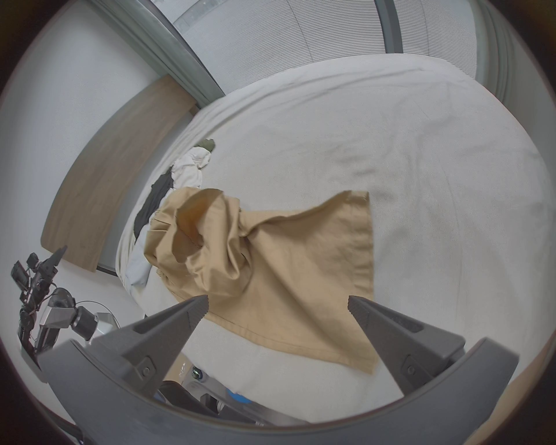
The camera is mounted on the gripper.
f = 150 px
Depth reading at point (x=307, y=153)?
It's roughly 0.287 meters from the lens.
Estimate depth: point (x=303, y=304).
I'd say 0.155 meters.
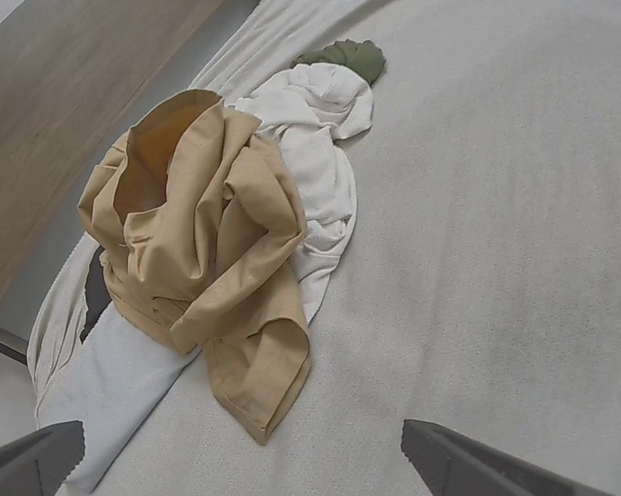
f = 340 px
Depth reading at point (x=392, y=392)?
It's roughly 0.178 meters from the lens.
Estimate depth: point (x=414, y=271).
I'd say 0.210 meters.
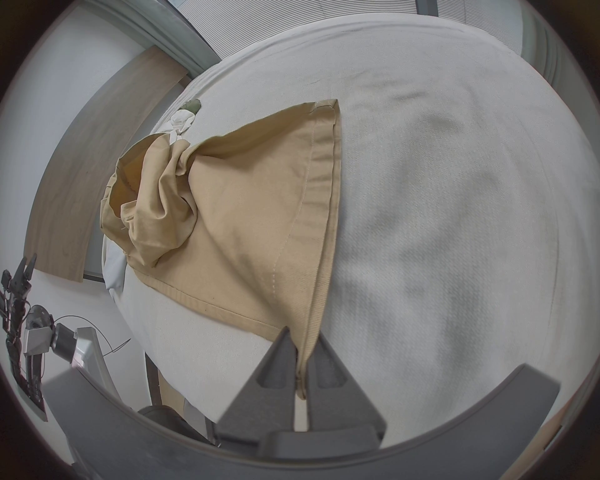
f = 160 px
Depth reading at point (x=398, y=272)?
It's roughly 0.088 meters from the lens.
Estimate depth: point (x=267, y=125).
I'd say 0.137 meters.
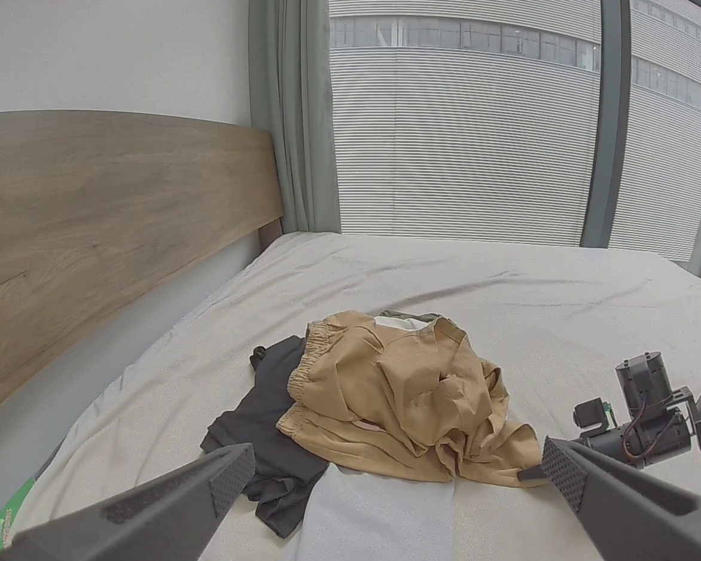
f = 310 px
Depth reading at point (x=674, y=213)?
It's roughly 1.158 meters from the lens.
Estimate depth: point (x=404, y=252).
I'd say 1.156 meters.
